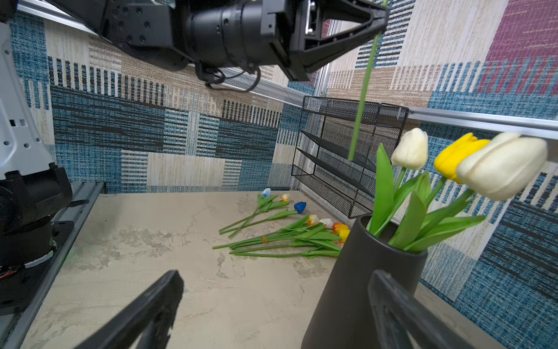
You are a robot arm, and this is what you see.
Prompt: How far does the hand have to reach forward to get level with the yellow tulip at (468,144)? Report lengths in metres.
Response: Around 0.108 m to go.

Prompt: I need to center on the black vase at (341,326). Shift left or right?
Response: Right, judging by the image.

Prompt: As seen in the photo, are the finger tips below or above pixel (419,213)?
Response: In the photo, the finger tips are below pixel (419,213).

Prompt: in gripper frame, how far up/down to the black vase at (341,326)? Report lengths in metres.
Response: In the gripper's own frame, the vertical correction needed to align with the black vase at (341,326) is 0.150 m down.

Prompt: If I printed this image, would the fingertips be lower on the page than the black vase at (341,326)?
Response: No.

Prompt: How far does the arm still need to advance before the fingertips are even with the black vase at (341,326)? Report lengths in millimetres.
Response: It's 58 mm.

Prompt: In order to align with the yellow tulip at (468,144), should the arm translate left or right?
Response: I'm going with right.

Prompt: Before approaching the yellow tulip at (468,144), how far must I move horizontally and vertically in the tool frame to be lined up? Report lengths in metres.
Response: The gripper should go 0.179 m to the right and 0.027 m up.

